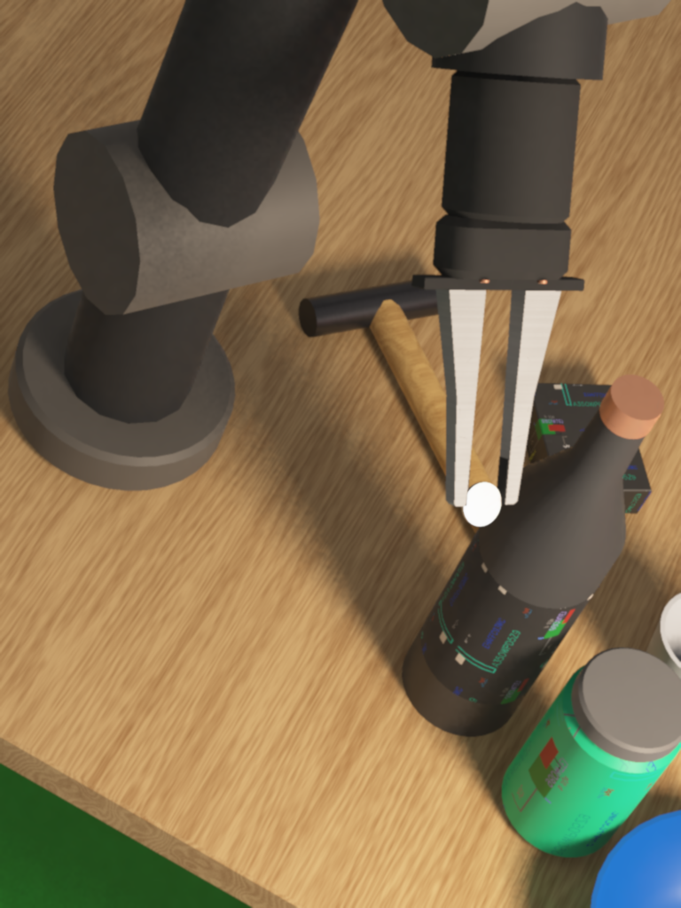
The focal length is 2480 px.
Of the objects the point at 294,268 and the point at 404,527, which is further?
the point at 404,527

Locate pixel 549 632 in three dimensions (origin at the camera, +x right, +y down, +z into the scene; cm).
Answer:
(12.0, 10.3, 142.6)

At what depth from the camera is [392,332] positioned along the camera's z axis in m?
1.661

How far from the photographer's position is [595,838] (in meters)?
1.465

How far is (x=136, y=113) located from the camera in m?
1.745

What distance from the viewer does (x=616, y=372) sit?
1729 millimetres

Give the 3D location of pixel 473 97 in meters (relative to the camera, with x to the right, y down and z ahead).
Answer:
(0.063, -0.170, 1.182)

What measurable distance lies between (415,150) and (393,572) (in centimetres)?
37.3

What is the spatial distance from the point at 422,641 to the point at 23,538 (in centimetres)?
25.1

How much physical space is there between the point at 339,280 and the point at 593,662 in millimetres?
407

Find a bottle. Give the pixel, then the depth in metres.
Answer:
[529,573], 1.381 metres

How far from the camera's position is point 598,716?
1389mm

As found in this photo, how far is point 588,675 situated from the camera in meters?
1.404

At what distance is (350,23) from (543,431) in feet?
1.307

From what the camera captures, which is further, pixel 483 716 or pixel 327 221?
pixel 327 221

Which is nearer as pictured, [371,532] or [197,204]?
[197,204]

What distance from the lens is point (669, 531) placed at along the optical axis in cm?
165.8

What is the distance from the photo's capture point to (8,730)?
1433mm
